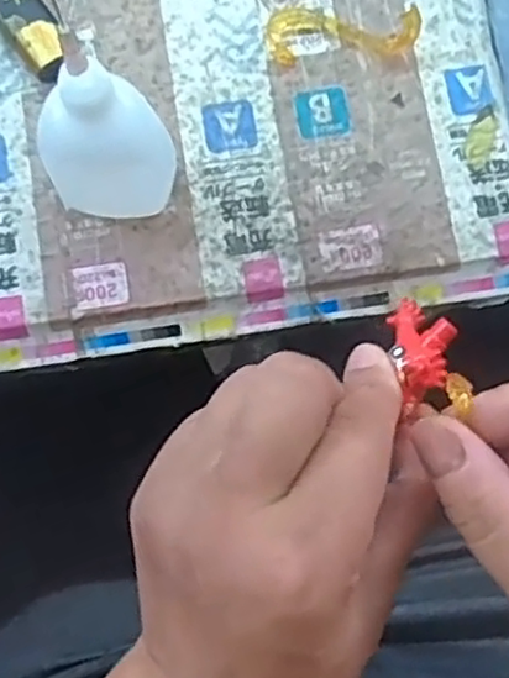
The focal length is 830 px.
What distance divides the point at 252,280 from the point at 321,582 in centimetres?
13.4

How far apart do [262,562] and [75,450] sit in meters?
0.266

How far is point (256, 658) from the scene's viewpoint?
0.696 ft

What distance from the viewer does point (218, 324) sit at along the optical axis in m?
0.313

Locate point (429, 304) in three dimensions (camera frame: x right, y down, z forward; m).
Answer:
(0.067, -0.013, 0.318)

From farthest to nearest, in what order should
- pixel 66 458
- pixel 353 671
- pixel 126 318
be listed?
pixel 66 458
pixel 126 318
pixel 353 671

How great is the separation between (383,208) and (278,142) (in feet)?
0.157

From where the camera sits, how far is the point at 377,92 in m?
0.324

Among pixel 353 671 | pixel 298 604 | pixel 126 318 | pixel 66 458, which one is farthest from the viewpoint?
pixel 66 458

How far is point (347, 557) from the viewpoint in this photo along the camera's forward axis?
20.8 centimetres

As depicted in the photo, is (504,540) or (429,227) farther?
(429,227)

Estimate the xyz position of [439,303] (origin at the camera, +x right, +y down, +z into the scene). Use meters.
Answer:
(0.071, -0.014, 0.318)

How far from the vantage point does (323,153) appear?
12.55 inches

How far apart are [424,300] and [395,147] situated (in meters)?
0.060

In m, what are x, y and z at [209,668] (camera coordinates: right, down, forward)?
(-0.012, 0.090, 0.227)

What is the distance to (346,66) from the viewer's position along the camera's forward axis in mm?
325

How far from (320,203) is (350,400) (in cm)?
10.9

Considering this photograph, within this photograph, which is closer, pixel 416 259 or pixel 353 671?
pixel 353 671

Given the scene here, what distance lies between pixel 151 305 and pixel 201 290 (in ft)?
0.064

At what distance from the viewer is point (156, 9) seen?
327 mm

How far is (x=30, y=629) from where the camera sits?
0.415m

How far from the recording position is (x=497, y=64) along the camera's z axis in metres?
0.324
